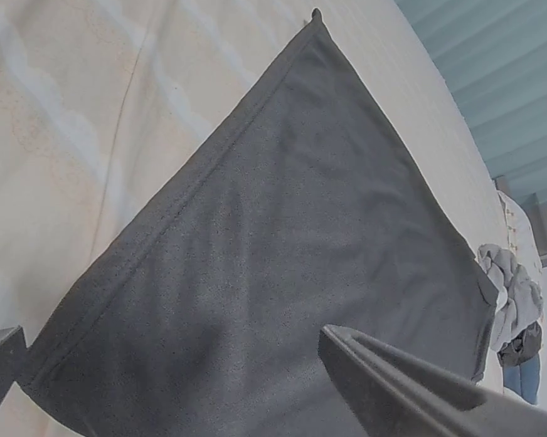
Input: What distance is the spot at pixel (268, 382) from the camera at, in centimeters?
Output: I'd say 17.5 cm.
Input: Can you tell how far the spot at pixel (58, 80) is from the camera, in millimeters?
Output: Somewhere near 122 mm.
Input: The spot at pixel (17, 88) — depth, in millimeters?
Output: Roughly 106 mm.
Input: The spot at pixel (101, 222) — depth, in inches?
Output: Around 5.0 in.
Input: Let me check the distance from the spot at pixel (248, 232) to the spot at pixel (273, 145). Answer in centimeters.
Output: I get 7.1 cm.
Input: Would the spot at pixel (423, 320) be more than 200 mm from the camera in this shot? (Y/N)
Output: Y
